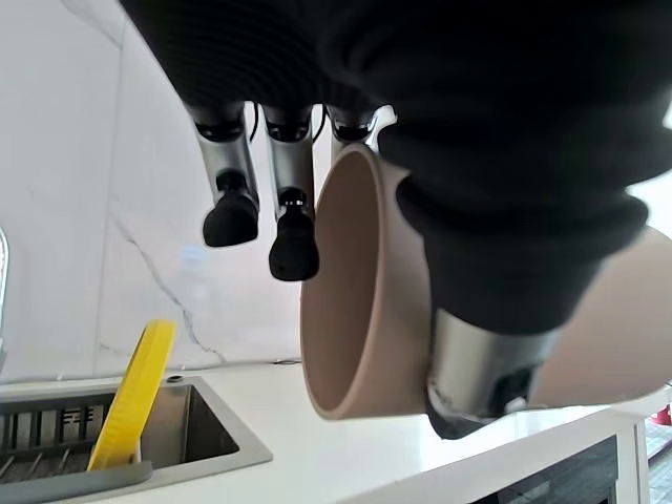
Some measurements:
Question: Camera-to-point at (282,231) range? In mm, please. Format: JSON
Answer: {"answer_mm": 116}

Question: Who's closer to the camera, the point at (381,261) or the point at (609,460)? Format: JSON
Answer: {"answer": "point at (381,261)"}

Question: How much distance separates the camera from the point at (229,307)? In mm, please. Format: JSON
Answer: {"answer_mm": 762}

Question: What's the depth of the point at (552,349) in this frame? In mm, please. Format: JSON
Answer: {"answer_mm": 105}

